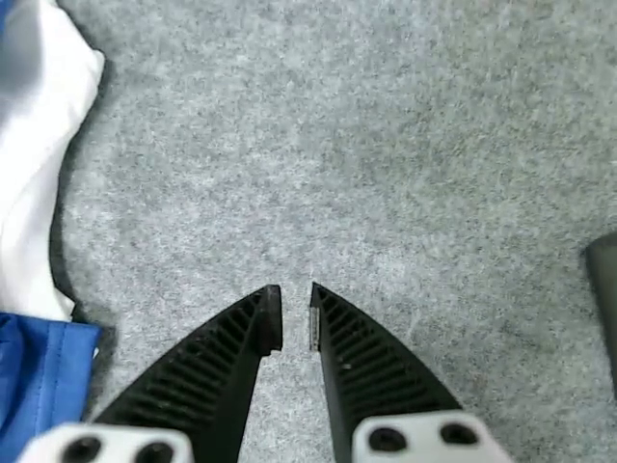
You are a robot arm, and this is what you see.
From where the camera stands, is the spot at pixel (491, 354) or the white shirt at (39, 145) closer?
The white shirt at (39, 145).
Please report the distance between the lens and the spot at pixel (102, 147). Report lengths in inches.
6.9 in.
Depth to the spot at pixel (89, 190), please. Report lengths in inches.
7.0 in.
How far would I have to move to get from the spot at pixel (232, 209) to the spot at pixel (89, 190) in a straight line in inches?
2.3 in.
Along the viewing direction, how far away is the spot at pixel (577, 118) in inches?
6.8 in.
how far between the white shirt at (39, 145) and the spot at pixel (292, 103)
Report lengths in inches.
3.7 in.
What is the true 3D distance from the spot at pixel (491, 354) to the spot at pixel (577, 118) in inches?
4.1 in.
